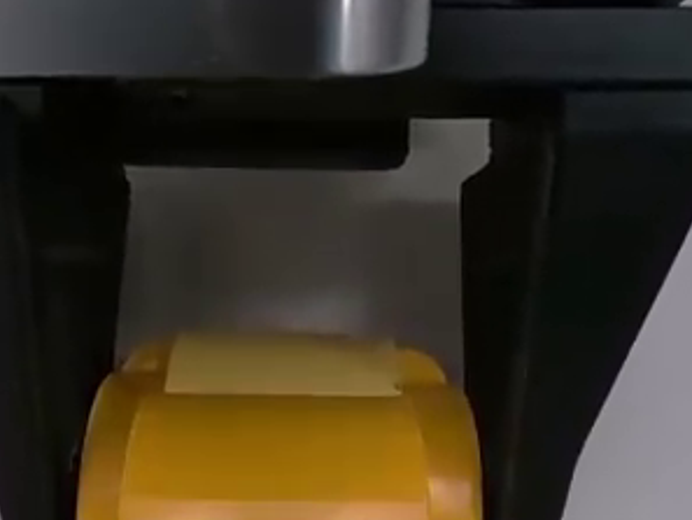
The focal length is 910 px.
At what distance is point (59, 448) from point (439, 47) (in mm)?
70

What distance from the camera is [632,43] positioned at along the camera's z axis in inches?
3.74

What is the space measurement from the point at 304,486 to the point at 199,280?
0.262 ft

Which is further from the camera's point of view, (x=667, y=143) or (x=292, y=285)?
(x=292, y=285)

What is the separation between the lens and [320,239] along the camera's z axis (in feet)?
0.57

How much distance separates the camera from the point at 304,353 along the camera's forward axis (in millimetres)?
112

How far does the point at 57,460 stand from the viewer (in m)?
0.12

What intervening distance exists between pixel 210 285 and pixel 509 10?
0.09 metres

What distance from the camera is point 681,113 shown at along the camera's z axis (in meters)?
0.10

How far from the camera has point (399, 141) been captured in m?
0.15

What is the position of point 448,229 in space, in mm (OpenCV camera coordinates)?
(19, -6, 176)

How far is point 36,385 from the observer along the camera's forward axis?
0.11m

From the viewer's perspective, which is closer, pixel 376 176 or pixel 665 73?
pixel 665 73

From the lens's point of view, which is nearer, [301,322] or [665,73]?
[665,73]

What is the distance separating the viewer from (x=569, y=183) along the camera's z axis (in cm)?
9.7

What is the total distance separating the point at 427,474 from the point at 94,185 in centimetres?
6.6

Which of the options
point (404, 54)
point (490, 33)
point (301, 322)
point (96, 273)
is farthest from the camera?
point (301, 322)

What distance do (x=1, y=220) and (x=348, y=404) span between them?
45 millimetres

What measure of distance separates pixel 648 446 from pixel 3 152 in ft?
0.39

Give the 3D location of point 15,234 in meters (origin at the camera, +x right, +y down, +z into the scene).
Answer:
(-0.039, -0.003, 0.104)

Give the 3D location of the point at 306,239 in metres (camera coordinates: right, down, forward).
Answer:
(-0.008, -0.004, 0.173)

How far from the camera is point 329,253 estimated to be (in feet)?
0.56

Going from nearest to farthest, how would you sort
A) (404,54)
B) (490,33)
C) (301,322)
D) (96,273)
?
1. (404,54)
2. (490,33)
3. (96,273)
4. (301,322)
